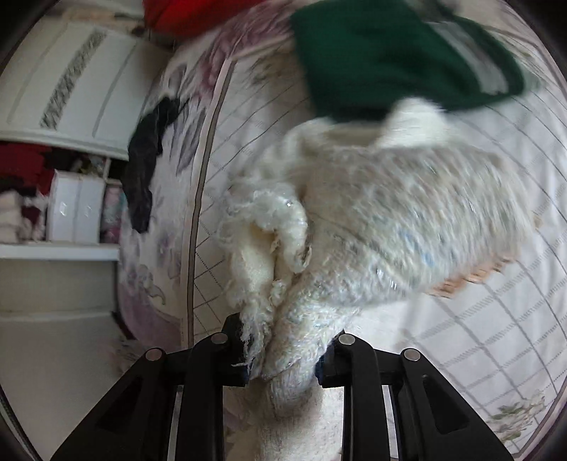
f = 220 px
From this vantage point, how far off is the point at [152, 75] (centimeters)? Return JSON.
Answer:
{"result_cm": 92.1}
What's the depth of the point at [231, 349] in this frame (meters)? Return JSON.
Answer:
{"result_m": 0.075}
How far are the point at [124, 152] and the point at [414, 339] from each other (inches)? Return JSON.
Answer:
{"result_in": 57.7}
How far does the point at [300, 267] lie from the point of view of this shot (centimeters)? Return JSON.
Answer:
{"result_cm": 8.4}
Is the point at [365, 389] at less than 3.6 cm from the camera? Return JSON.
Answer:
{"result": false}
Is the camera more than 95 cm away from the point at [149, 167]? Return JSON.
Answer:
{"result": false}
